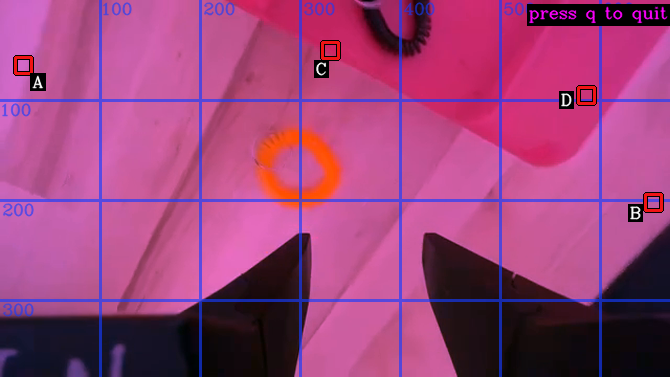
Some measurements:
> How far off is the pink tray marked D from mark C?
13.6 cm.
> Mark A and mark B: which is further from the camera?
Mark B.
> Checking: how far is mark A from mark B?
43.0 cm.
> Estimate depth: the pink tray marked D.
16.7 cm.
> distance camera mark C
19.6 cm.
